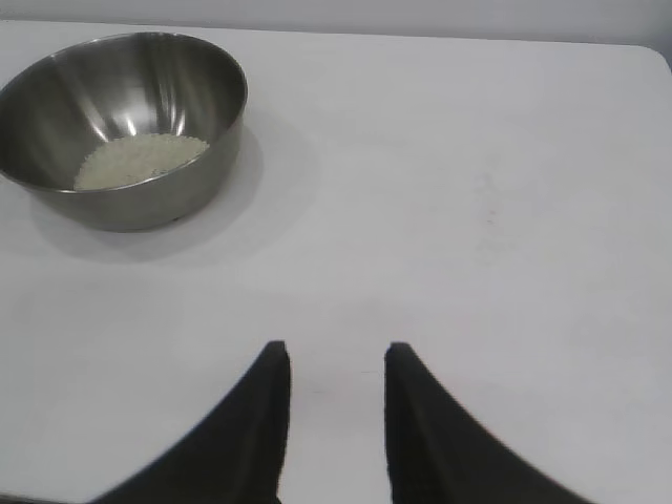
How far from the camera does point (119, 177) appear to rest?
14.81 inches

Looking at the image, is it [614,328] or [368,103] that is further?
[368,103]

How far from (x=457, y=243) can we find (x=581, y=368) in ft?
0.33

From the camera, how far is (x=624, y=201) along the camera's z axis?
35.6cm

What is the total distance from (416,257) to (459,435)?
0.811 feet

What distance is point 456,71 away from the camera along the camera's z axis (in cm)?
46.1

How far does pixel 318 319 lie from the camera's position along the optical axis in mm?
301

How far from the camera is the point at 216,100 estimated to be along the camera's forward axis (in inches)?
15.21

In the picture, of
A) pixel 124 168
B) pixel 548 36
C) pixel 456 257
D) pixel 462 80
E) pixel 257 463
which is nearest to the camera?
pixel 257 463

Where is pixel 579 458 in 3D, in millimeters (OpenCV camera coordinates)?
(110, 100, 249)

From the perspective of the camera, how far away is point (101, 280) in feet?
1.05

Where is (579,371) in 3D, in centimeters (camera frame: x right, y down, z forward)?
(12.2, 6.7, 27.8)

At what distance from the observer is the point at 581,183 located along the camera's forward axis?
1.206 feet

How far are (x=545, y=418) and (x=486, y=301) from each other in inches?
2.73

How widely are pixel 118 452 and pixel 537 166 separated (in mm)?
312

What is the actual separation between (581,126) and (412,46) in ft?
0.56

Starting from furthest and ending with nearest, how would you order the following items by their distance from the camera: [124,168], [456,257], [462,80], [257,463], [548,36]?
[548,36] → [462,80] → [124,168] → [456,257] → [257,463]

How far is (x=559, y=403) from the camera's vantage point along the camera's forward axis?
266 millimetres

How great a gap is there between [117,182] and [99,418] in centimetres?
17.1

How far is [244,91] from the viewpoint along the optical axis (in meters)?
0.34

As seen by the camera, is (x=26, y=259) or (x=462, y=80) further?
(x=462, y=80)

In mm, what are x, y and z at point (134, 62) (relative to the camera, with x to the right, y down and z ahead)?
(-149, -130, 396)

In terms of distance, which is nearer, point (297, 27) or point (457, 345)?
point (457, 345)
